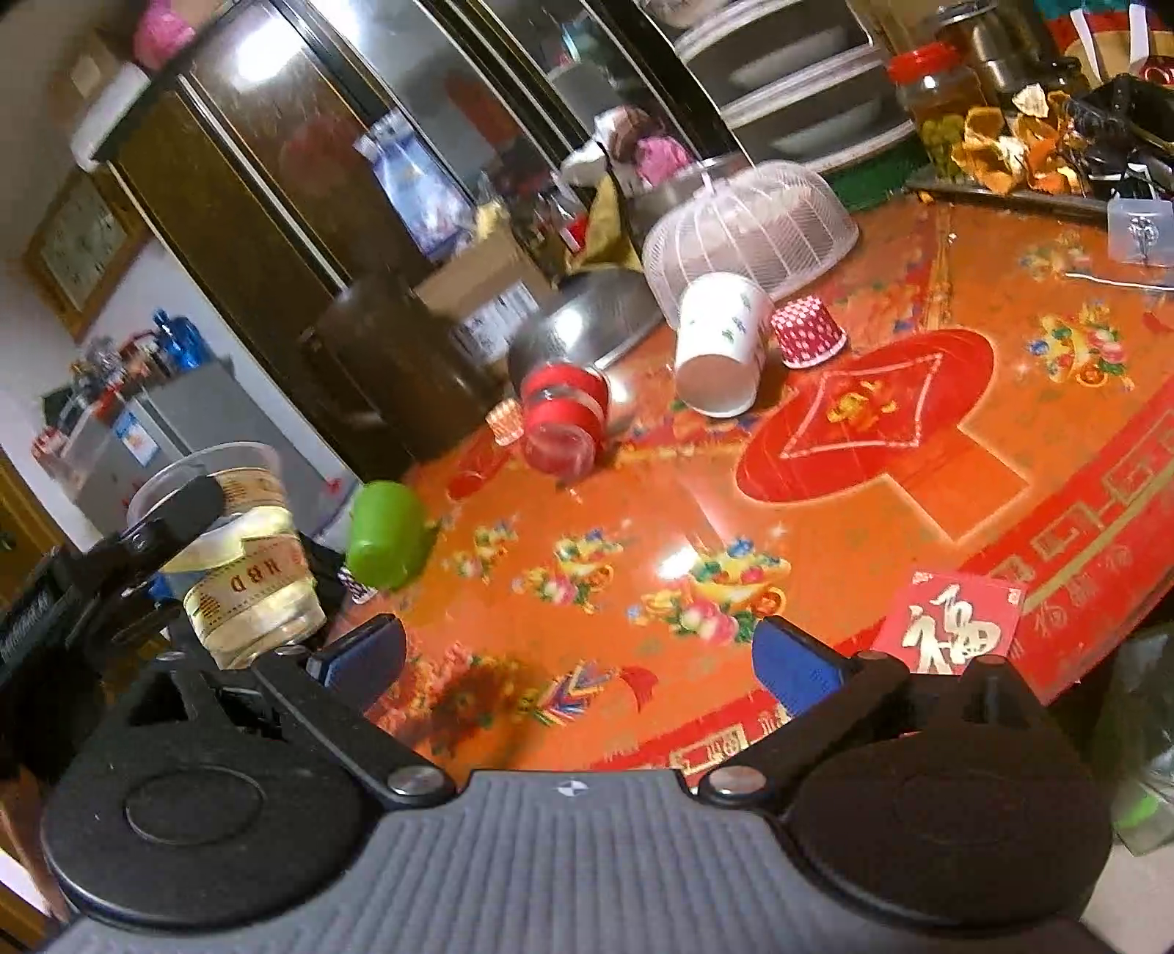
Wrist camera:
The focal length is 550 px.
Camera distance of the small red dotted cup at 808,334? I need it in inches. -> 12.5 inches
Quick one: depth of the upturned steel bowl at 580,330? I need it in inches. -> 23.4 inches
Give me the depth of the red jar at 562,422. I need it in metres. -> 0.380 metres
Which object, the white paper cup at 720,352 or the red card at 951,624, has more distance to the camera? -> the white paper cup
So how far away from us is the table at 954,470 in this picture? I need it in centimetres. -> 19.8 centimetres
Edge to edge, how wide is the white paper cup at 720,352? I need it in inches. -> 2.2 inches
